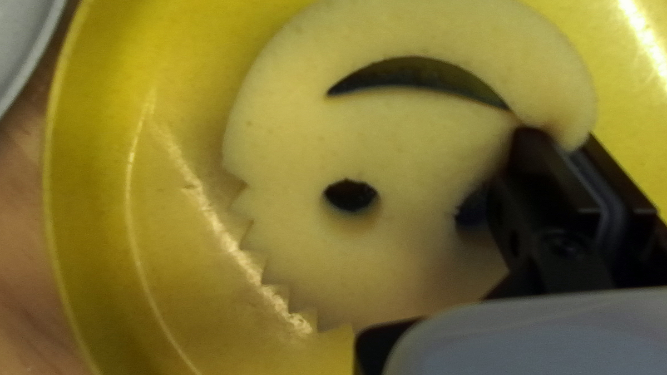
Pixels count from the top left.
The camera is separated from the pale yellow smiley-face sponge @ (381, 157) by 5.9 inches.
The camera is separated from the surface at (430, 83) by 5.7 inches.
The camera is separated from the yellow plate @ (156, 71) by 7.0 inches.
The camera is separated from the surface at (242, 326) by 8.0 inches.
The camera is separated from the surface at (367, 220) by 6.3 inches.
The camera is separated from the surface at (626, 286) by 4.6 inches.
